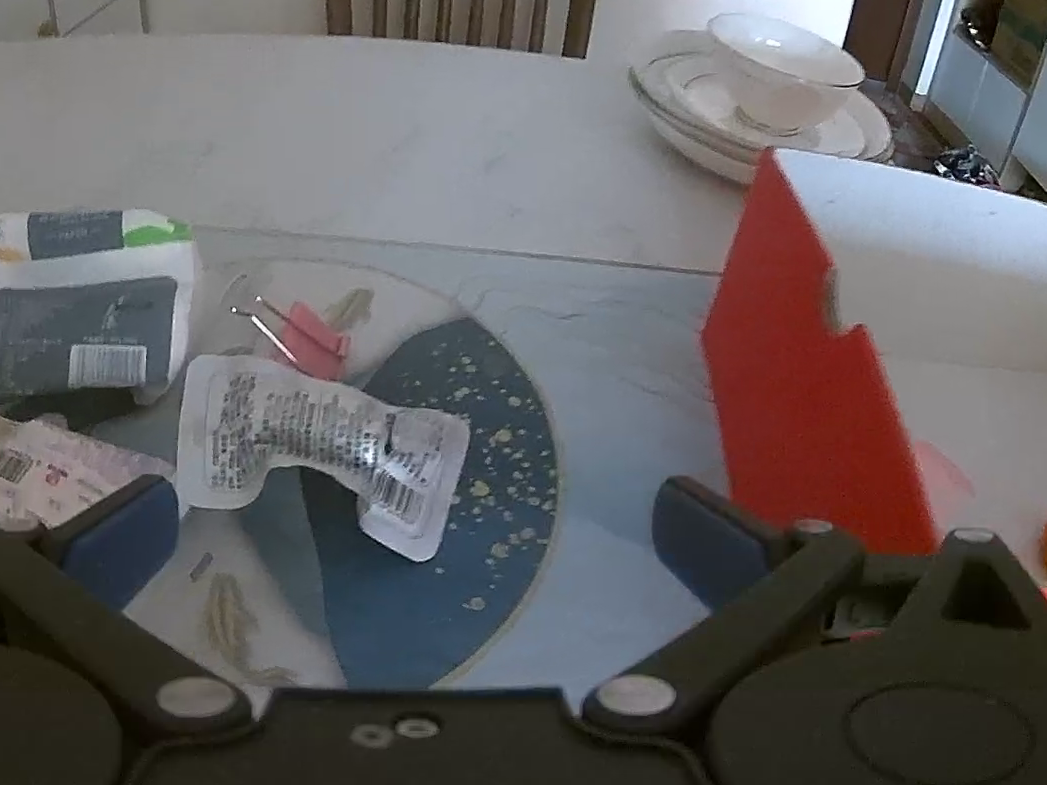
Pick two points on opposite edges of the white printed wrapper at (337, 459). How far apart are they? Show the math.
Physical span ≈ 10.9 cm
Edge pixels: (180, 421), (455, 488)
Span in the image = √((455 − 180)² + (488 − 421)²) = 283 px
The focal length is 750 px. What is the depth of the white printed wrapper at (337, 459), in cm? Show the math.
Distance = focal length × physical span ÷ span in the image = 750 × 10.9 ÷ 283 = 28.9 cm
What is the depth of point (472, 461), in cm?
29.6
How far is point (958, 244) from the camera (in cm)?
29.4
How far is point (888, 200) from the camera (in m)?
0.287
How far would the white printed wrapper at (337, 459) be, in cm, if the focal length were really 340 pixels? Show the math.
Distance = focal length × physical span ÷ span in the image = 340 × 10.9 ÷ 283 = 13.1 cm
